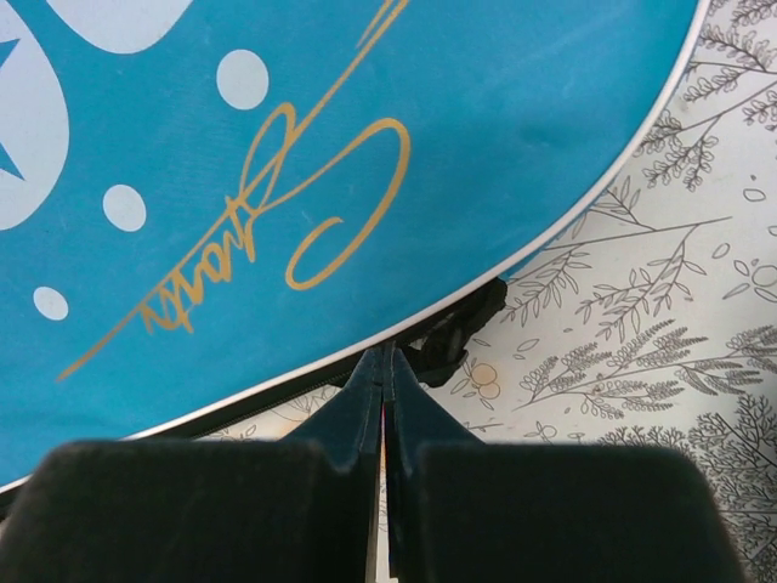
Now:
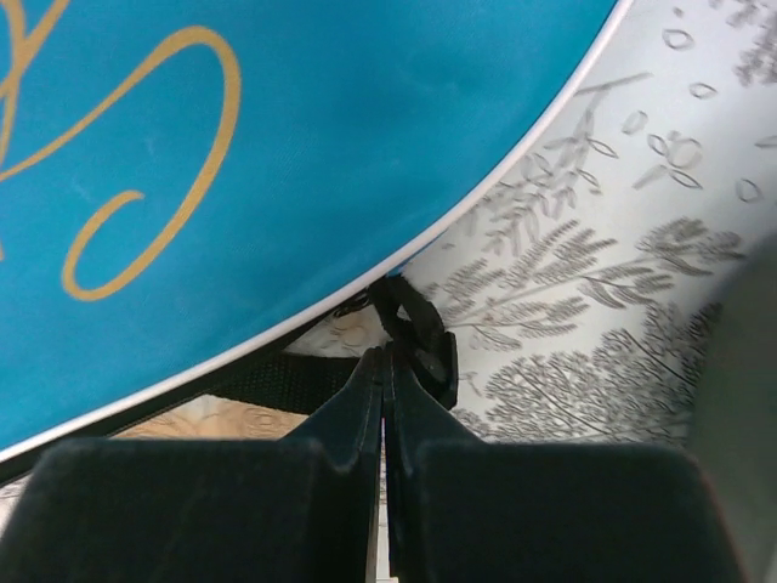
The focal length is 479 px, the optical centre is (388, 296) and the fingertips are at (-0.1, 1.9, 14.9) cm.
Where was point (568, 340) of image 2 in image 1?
[666, 417]
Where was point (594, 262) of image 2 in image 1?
[688, 354]
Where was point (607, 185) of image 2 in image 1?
[699, 295]
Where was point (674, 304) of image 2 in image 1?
[764, 397]
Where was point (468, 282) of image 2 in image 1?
[582, 359]
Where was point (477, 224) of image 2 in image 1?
[592, 315]
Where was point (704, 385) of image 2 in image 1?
out of view
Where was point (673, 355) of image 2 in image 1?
[766, 444]
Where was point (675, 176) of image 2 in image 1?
[759, 292]
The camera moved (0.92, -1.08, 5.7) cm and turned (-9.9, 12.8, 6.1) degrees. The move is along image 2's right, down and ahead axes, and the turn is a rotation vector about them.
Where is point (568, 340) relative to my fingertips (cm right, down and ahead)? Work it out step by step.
In image 1: (666, 417)
Lens distortion: small
Without the rotation = (666, 417) rotated by (9.9, -12.8, -6.1) degrees = (539, 303)
Disparity in y = 303 - 340 = -37 px
Pixels from centre = 303 - 296 = 7 px
Depth = (focal length * move down - pixels from centre * move ahead) / disparity = (479 * (-1.08) - 7 * 5.7) / (-37) = (-517.32 - 39.9) / (-37) = -557.22 / (-37) = 15.1 cm
Right of the camera = (x - centre x) * depth / focal length = (568 - 388) * 15.1 / 479 = 5.7 cm
Down from the camera = (y - centre y) * depth / focal length = (340 - 296) * 15.1 / 479 = 1.4 cm
Offset = (right, down, depth) - fingertips = (5.7, 1.4, 15.1) - (-0.1, 1.9, 14.9) = (5.8, -0.5, 0.2) cm
Is that point where the fingertips would close? no
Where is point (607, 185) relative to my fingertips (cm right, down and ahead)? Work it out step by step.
In image 1: (699, 295)
Lens distortion: small
Without the rotation = (699, 295) rotated by (9.9, -12.8, -6.1) degrees = (563, 191)
Disparity in x = 563 - 607 = -44 px
Pixels from centre = 563 - 388 = 175 px
Depth = (focal length * move right - pixels from centre * move ahead) / disparity = (479 * 0.92 - 175 * 5.7) / (-44) = (440.68 - 997.5) / (-44) = -556.82 / (-44) = 12.7 cm
Right of the camera = (x - centre x) * depth / focal length = (607 - 388) * 12.7 / 479 = 5.8 cm
Down from the camera = (y - centre y) * depth / focal length = (185 - 296) * 12.7 / 479 = -2.9 cm
Offset = (right, down, depth) - fingertips = (5.8, -2.9, 12.7) - (-0.1, 1.9, 14.9) = (5.9, -4.8, -2.2) cm
Is that point where the fingertips would close? no
